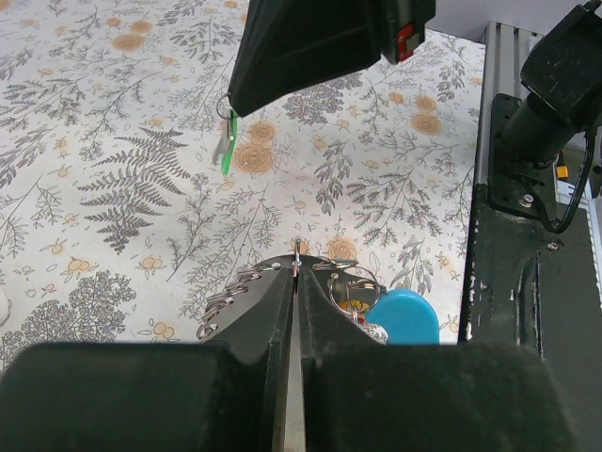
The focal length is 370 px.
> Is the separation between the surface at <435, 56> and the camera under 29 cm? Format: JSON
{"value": false}
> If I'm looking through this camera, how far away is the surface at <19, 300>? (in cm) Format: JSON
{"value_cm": 28.3}
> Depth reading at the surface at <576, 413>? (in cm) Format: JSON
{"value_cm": 27.5}
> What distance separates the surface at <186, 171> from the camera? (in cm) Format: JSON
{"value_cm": 37.0}
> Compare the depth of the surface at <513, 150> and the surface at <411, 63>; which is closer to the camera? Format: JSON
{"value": "surface at <513, 150>"}
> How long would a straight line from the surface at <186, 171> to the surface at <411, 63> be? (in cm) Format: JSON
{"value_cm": 35.6}
